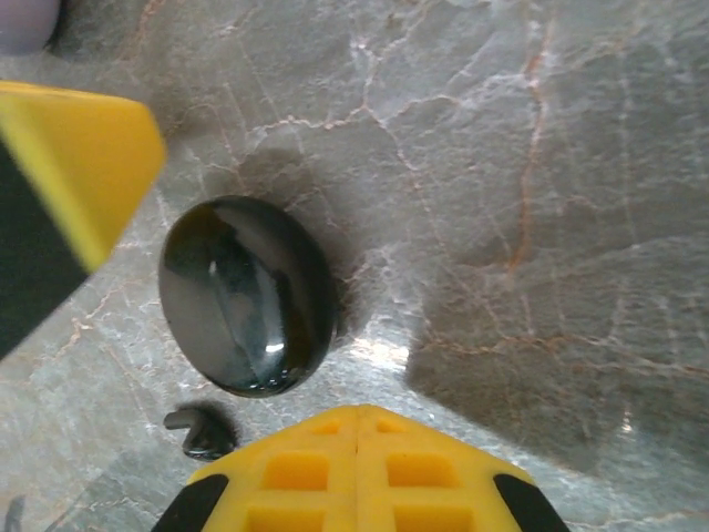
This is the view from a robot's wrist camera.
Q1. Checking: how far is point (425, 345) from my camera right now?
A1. about 0.096 m

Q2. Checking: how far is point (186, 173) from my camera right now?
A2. about 0.121 m

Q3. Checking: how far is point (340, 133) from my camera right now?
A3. about 0.093 m

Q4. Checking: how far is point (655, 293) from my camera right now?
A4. about 0.071 m

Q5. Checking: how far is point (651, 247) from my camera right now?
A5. about 0.069 m

